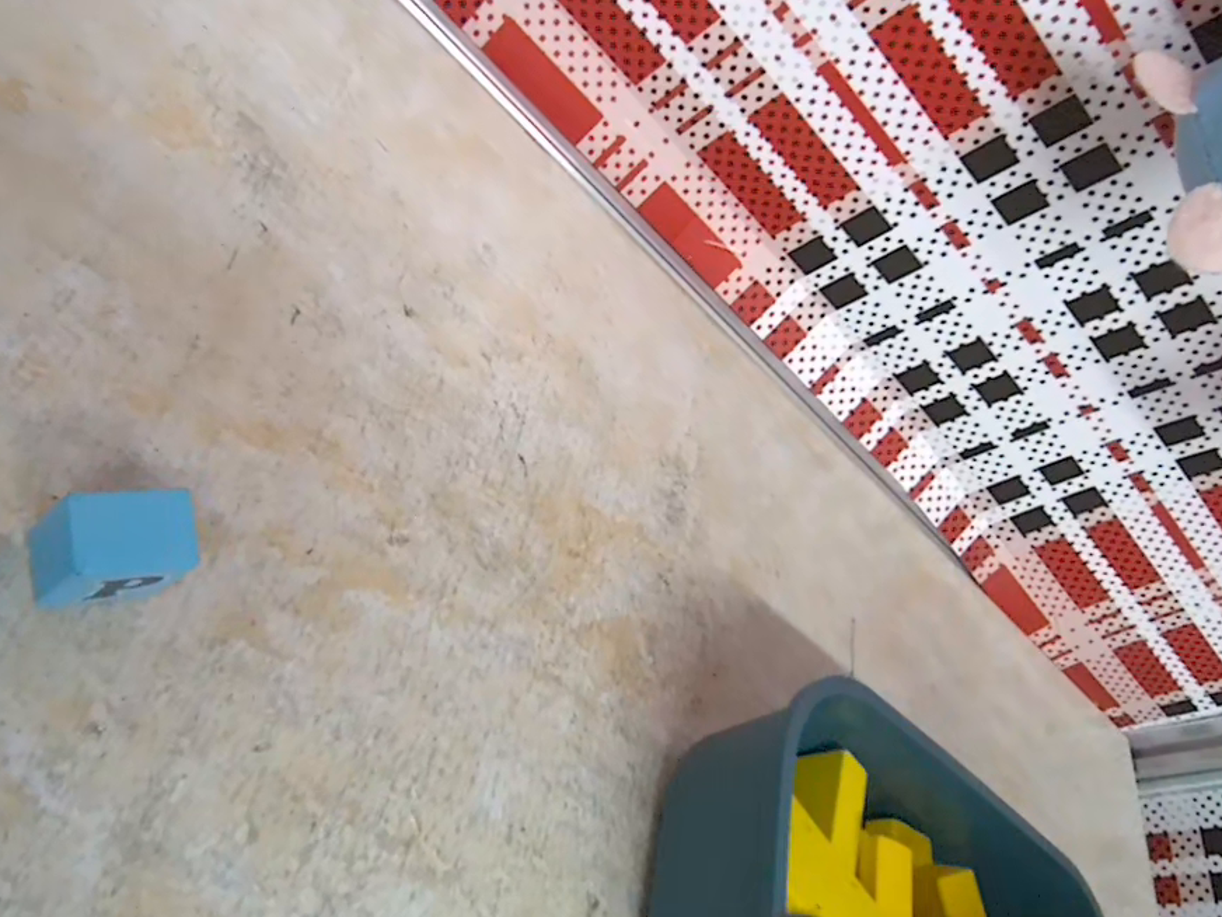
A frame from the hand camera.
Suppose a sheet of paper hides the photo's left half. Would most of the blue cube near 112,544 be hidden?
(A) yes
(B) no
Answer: A
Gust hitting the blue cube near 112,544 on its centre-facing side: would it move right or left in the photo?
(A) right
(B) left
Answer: B
